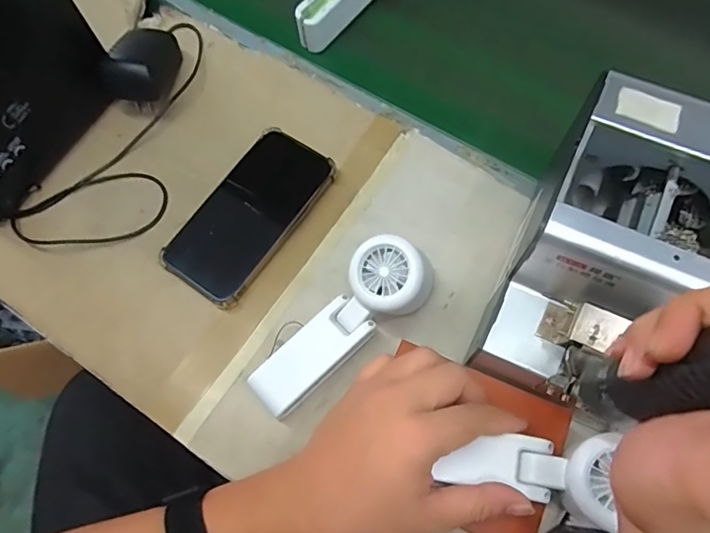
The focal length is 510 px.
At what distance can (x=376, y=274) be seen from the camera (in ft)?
1.24

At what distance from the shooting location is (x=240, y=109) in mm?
494

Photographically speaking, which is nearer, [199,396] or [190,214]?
[199,396]

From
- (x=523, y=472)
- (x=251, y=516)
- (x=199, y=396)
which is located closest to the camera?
(x=251, y=516)

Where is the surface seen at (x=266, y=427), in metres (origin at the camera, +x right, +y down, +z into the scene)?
(-0.068, 0.124, 0.383)

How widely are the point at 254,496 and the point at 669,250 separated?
27.3 centimetres

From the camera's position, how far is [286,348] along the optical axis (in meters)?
0.39

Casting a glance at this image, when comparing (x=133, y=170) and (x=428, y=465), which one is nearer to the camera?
(x=428, y=465)

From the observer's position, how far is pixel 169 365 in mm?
408

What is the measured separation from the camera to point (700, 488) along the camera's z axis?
15.6 cm

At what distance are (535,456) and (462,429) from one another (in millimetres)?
67

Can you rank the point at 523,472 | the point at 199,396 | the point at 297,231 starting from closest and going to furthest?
the point at 523,472 → the point at 199,396 → the point at 297,231

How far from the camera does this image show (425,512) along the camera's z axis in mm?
285

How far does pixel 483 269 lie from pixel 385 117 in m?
0.18

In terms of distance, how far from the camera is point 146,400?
398mm

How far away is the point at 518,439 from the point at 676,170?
0.624 feet

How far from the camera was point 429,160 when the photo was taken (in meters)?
0.46

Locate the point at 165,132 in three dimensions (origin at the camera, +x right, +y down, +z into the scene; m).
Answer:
(-0.181, -0.126, 0.498)

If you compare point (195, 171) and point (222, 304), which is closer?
point (222, 304)

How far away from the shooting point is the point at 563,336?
315 millimetres

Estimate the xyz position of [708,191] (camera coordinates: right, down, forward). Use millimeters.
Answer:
(222, -46, 324)

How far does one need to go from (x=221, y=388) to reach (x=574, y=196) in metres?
0.31

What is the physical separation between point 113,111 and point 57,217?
0.12m
